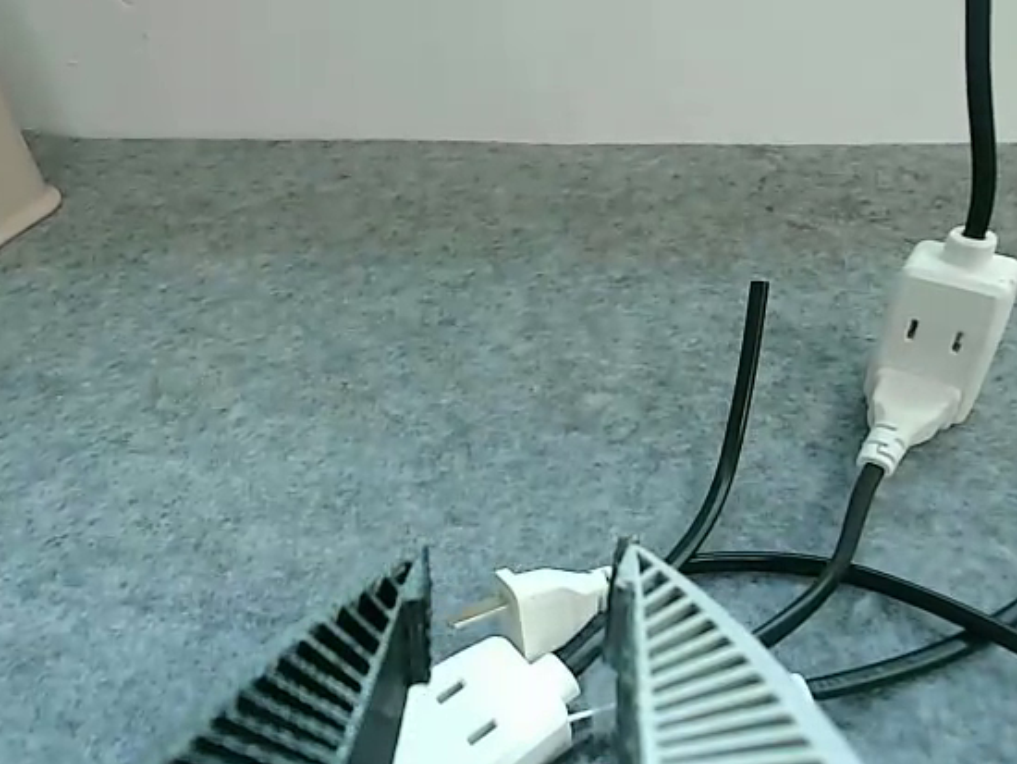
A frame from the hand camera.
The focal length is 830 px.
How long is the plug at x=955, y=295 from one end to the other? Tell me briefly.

Approximately 6.3 cm.

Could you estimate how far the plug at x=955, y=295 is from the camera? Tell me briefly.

22.0 cm.

